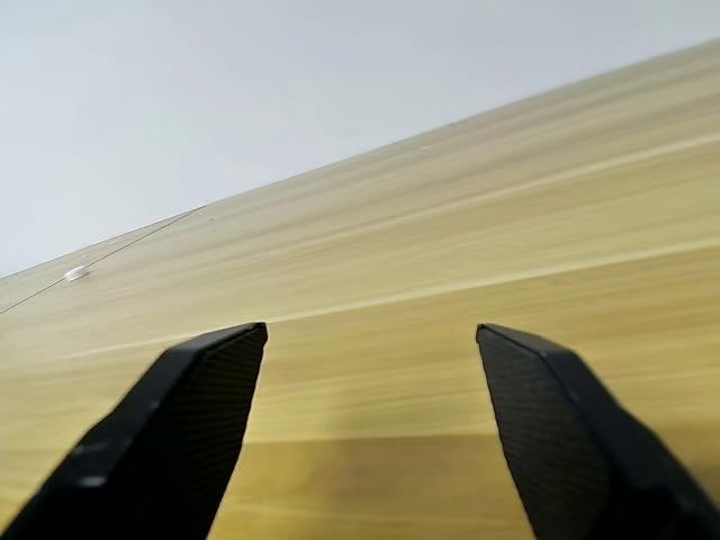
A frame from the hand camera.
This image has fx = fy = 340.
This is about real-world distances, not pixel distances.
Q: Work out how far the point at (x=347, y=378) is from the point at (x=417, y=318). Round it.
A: The segment joining the point at (x=347, y=378) and the point at (x=417, y=318) has a length of 2 in.
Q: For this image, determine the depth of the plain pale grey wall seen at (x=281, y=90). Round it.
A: In this image, the depth of the plain pale grey wall seen at (x=281, y=90) is roughly 20 in.
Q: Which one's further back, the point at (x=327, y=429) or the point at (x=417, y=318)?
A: Of the point at (x=327, y=429) and the point at (x=417, y=318), the one farther from the camera is the point at (x=417, y=318).
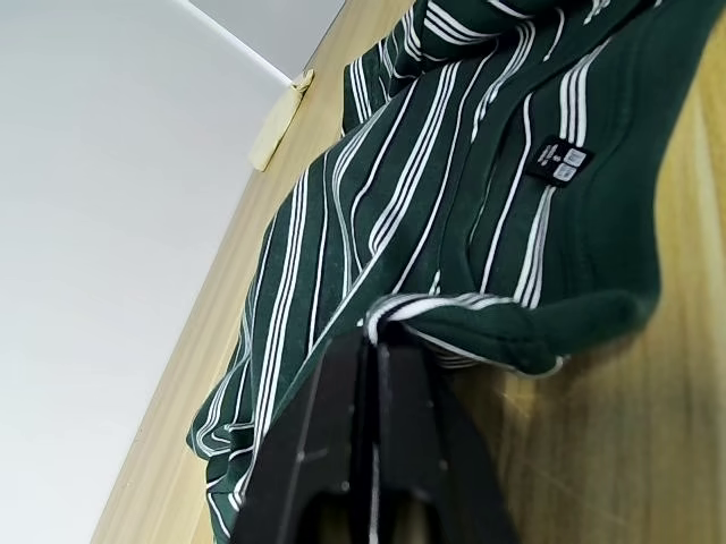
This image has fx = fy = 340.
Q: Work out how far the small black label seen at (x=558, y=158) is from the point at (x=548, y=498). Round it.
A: The segment joining the small black label seen at (x=558, y=158) and the point at (x=548, y=498) has a length of 4 in.
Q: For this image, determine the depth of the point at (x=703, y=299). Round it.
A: In this image, the depth of the point at (x=703, y=299) is roughly 3 in.
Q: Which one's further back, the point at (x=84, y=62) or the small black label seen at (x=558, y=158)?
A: Of the point at (x=84, y=62) and the small black label seen at (x=558, y=158), the one farther from the camera is the point at (x=84, y=62).
